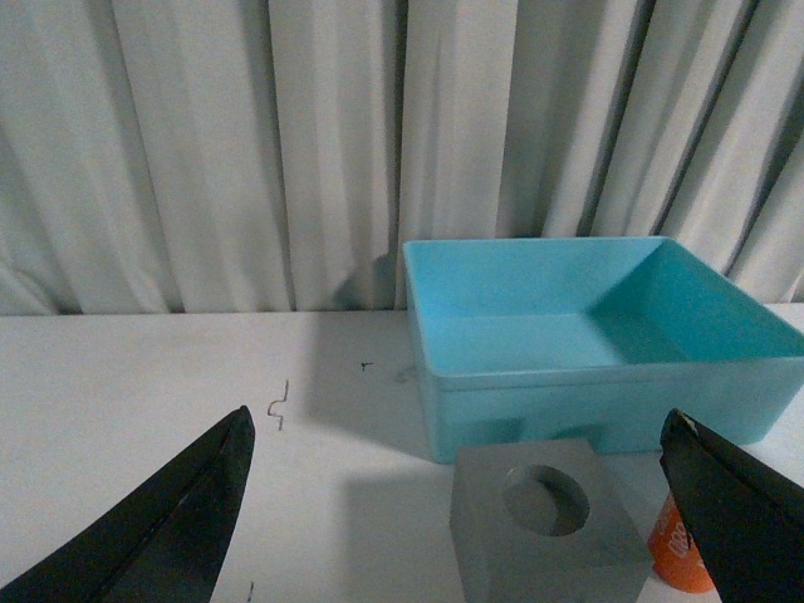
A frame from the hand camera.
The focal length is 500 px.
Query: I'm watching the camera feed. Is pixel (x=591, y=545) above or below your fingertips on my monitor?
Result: below
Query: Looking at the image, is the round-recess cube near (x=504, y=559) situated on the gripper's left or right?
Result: right
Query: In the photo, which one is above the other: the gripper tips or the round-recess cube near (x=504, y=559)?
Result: the gripper tips
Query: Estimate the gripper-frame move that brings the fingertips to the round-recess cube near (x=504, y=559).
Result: 4.5 centimeters right, then 17.7 centimeters down, then 8.4 centimeters forward
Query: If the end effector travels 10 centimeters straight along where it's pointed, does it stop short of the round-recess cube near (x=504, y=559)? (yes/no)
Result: no
